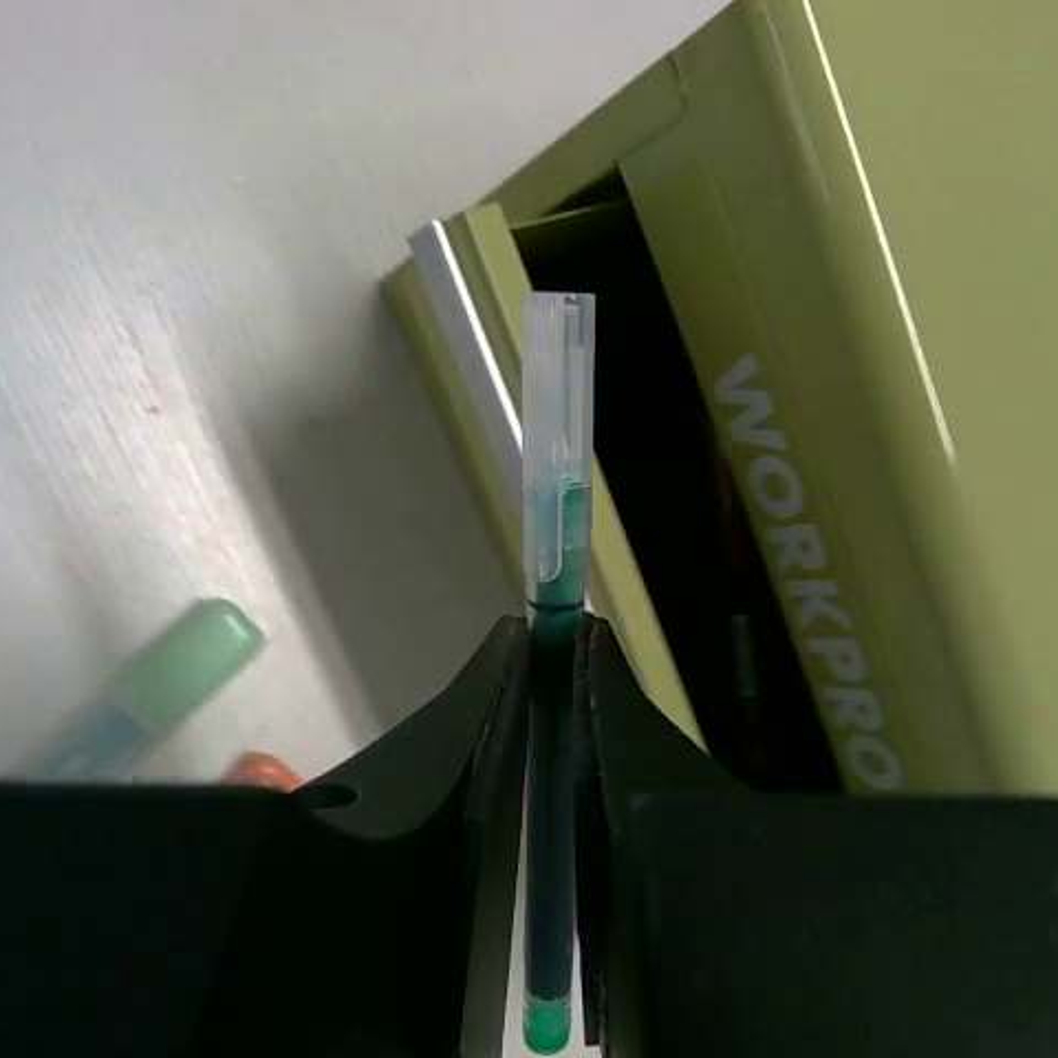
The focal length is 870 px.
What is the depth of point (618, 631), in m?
0.220
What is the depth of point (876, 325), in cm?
19.2
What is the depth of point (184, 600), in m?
0.289
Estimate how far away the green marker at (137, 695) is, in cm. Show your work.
Real size ≈ 2.4 cm
Edge pixels: (117, 673), (169, 730)
Apparent size = sqrt((169 - 117)^2 + (730 - 673)^2) = 77 px
Depth = focal length * real size / apparent size = 870 * 2.4 / 77 = 27.1 cm
